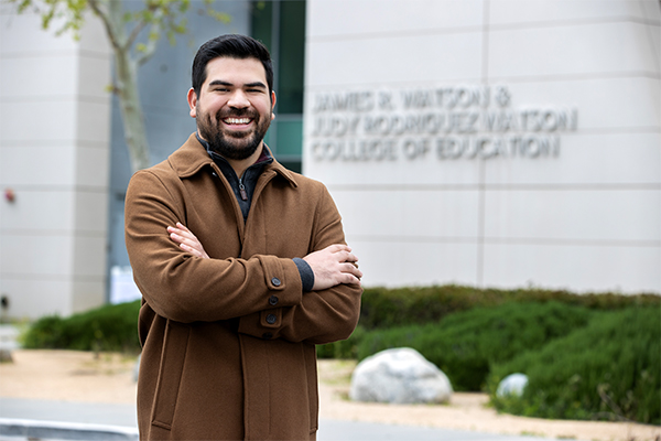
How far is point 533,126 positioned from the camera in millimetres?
13117

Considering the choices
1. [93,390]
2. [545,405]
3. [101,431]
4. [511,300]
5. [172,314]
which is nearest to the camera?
[172,314]

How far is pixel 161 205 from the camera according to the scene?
2.71 metres

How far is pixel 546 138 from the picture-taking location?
513 inches

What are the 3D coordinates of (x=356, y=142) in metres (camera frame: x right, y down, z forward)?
(0.47, -1.41, 14.15)

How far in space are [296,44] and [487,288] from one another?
7.74 m

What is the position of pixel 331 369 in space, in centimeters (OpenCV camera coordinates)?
(1, 214, 1113)

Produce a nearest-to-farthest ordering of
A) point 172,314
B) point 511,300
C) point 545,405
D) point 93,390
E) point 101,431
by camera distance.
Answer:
1. point 172,314
2. point 101,431
3. point 545,405
4. point 93,390
5. point 511,300

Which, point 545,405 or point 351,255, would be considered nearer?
point 351,255

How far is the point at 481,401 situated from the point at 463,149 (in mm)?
5555

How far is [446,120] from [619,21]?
325 centimetres

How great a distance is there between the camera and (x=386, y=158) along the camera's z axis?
1398cm

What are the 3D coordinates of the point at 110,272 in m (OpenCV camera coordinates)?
(-4.88, 1.16, 17.28)

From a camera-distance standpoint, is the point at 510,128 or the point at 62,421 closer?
the point at 62,421

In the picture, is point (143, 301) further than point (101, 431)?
No

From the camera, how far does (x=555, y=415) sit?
7.88 metres

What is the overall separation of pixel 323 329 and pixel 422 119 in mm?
11251

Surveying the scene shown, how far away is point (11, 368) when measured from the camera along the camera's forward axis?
11.1 m

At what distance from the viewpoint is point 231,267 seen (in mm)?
2641

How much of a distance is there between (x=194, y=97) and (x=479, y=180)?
1094cm

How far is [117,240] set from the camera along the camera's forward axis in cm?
1742

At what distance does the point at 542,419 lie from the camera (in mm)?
7863

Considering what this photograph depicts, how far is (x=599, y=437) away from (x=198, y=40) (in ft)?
46.0
